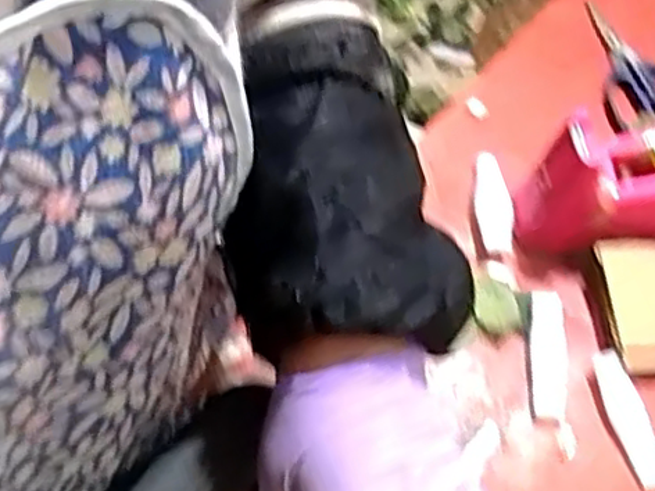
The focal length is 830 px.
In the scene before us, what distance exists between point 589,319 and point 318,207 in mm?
352

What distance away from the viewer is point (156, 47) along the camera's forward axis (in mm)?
237

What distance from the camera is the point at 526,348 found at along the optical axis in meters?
0.592

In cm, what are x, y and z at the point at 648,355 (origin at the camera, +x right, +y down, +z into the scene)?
(22.5, 7.7, 58.8)

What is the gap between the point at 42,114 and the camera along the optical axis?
225 mm

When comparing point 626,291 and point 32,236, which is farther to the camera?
point 626,291

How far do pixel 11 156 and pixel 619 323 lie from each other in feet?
1.537

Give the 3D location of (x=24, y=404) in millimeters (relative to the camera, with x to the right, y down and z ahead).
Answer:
(-98, 51, 270)

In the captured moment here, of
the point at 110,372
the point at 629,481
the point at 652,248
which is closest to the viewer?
the point at 110,372

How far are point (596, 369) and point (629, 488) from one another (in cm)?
8.2

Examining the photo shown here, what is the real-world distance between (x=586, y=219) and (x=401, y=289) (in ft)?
1.073

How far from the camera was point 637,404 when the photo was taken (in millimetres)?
570

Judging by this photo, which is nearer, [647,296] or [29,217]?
[29,217]

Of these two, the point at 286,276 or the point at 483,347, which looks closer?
the point at 286,276

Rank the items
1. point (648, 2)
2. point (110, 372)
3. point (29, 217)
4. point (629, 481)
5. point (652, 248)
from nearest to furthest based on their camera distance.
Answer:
point (29, 217), point (110, 372), point (629, 481), point (652, 248), point (648, 2)

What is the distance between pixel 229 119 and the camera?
269mm

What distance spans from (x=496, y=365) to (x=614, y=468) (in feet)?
0.331

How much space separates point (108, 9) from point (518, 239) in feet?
1.556

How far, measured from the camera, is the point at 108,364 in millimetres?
297

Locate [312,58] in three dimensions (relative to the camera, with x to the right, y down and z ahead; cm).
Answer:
(-0.7, -8.3, 37.0)

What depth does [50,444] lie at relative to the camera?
300 millimetres

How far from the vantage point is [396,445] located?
1.078 feet

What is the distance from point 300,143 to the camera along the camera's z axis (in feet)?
1.142
